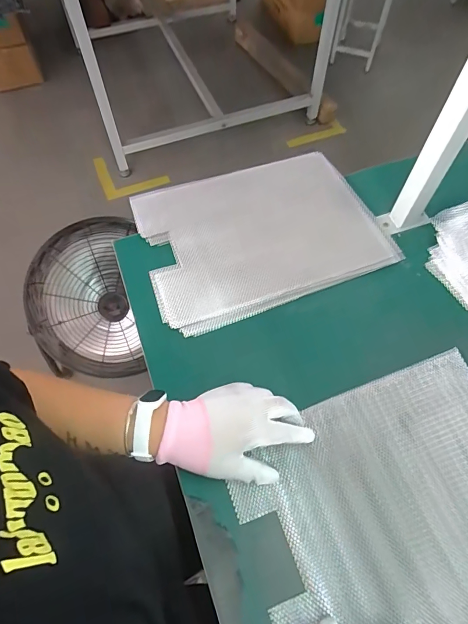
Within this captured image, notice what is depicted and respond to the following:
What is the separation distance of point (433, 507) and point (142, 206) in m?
0.567

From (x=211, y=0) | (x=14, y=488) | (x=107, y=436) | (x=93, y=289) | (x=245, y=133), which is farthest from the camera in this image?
(x=211, y=0)

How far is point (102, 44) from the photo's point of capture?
2042 mm

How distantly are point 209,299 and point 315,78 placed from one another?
1526 mm

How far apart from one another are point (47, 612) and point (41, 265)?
97.4 centimetres

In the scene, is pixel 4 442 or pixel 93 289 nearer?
pixel 4 442

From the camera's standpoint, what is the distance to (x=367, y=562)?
395 millimetres

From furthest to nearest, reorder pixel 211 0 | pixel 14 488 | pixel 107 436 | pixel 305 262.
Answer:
pixel 211 0 → pixel 305 262 → pixel 107 436 → pixel 14 488

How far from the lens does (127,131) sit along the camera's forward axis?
6.868ft

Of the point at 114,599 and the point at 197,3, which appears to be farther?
the point at 197,3

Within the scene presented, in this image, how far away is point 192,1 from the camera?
2.120 meters

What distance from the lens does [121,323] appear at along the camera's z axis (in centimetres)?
105.4

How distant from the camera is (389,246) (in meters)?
0.572

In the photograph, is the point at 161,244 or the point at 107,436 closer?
the point at 107,436

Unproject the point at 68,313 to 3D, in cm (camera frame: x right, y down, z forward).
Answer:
(-43.4, 0.4, 101.6)

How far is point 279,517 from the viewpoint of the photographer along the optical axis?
16.19 inches

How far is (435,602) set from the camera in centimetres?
37.2

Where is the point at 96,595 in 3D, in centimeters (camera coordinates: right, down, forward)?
(-8.6, 17.8, 24.2)

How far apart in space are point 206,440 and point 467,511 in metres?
0.293

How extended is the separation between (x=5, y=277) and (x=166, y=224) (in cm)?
144.7

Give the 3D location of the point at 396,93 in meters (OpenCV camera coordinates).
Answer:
(0.853, -1.147, 2.025)

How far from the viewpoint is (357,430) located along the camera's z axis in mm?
452

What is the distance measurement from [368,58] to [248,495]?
2.213 meters
